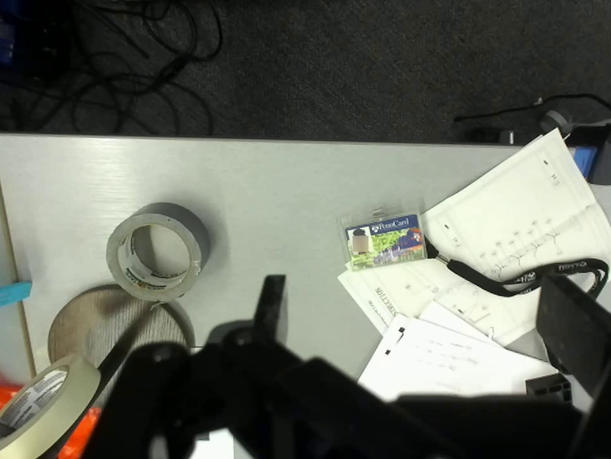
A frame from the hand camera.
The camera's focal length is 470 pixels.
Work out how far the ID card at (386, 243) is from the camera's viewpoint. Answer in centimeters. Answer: 54.6 centimeters
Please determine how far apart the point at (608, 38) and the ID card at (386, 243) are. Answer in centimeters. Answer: 110.0 centimeters
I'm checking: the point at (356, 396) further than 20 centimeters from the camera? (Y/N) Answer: N
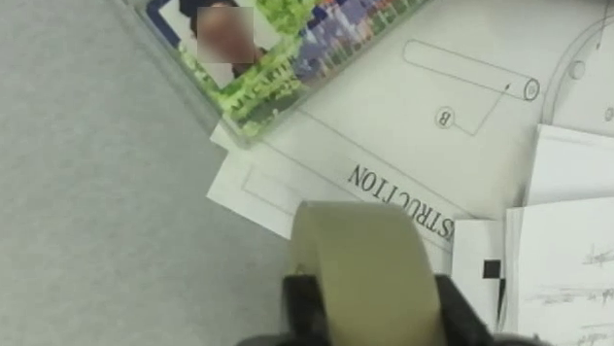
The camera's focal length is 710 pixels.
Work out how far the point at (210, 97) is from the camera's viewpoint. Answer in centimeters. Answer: 22.9 centimeters
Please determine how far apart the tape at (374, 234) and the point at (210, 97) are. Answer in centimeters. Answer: 7.9 centimeters
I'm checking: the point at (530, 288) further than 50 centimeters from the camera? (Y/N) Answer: N
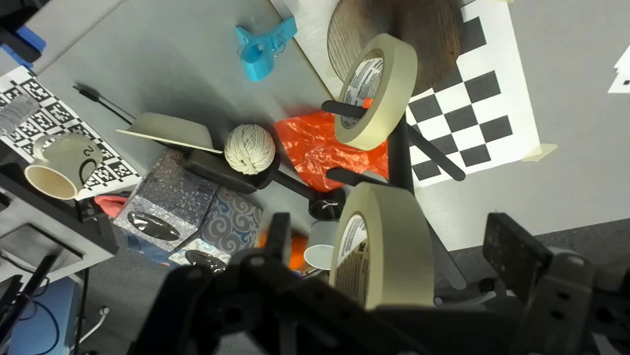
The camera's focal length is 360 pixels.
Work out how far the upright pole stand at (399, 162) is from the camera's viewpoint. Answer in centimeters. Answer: 30.0 centimeters
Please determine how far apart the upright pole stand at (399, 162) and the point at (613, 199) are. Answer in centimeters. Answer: 55.6 centimeters
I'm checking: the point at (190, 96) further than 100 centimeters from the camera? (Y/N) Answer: N
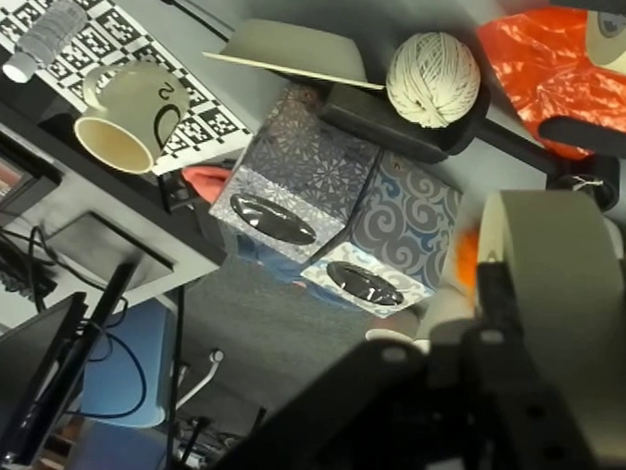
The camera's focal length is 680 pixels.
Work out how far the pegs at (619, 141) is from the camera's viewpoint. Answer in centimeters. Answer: 22.2 centimeters
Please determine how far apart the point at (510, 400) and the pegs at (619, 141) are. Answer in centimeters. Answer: 15.7 centimeters
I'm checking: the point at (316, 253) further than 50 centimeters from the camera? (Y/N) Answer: Y
